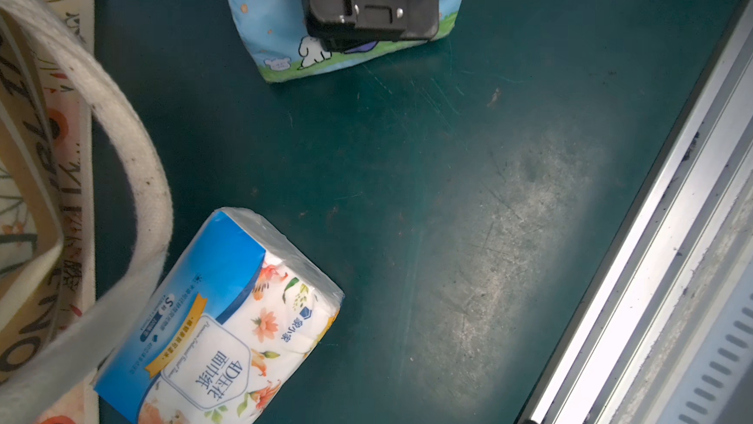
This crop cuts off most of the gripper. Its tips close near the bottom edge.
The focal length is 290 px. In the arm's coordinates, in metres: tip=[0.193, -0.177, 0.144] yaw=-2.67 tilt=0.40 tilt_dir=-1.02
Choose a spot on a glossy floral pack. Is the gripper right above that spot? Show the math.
Glossy floral pack: at (243, 306)
Going straight down, the gripper lands at: (376, 312)
Gap right in the picture ≈ -0.069 m
Gap up in the picture ≈ 0.022 m
Picture right, in the arm's axes = (cos(yaw), sin(yaw)) = (cos(-2.67), sin(-2.67)) = (-0.891, -0.454)
Picture up, in the arm's axes = (-sin(yaw), cos(yaw)) = (0.454, -0.891)
Move = gap right × picture right + gap up × picture up = -0.069 × (-0.891, -0.454) + 0.022 × (0.454, -0.891) = (0.071, 0.012) m
Goal = tip + move = (0.193, -0.177) + (0.071, 0.012) = (0.264, -0.165) m
Length of the move = √(0.071² + 0.012²) = 0.072 m
Lined up (within 0.02 m)? 0.072 ≥ 0.02, so no
